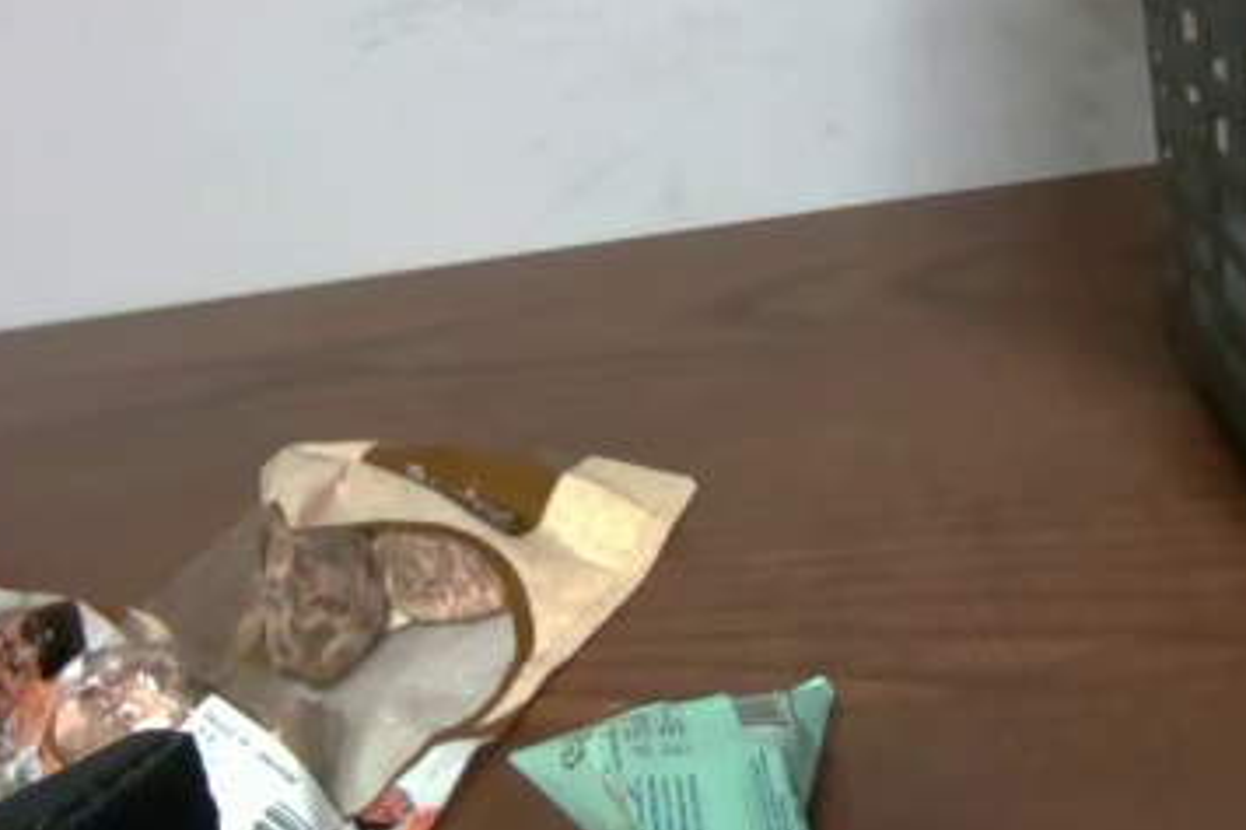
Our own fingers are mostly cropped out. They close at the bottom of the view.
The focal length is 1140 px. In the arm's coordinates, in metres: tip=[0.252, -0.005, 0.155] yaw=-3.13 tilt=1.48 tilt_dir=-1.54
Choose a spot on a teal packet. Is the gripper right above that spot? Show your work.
Teal packet: at (684, 779)
Spot straight below the gripper: below the image
Offset right in the image ≈ -0.032 m
Offset up in the image ≈ 0.106 m
Image right, in the arm's axes = (cos(yaw), sin(yaw)) = (cos(-3.13), sin(-3.13)) = (-1.000, -0.012)
Image up, in the arm's axes = (-sin(yaw), cos(yaw)) = (0.012, -1.000)
Move = offset right × image right + offset up × image up = -0.032 × (-1.000, -0.012) + 0.106 × (0.012, -1.000) = (0.033, -0.106) m
Target = tip + move = (0.252, -0.005) + (0.033, -0.106) = (0.285, -0.111) m
Distance to move = √(0.033² + (-0.106)²) = 0.111 m
Lined up (within 0.02 m)? 0.111 ≥ 0.02, so no
